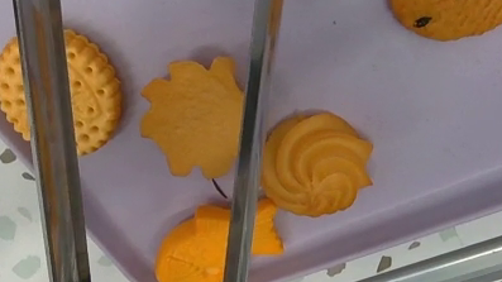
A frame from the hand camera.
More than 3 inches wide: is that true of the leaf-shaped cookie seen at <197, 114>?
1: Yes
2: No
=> 2
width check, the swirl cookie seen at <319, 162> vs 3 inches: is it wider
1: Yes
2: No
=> 2
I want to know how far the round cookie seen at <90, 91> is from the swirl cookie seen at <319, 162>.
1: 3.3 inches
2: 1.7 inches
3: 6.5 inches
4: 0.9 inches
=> 1
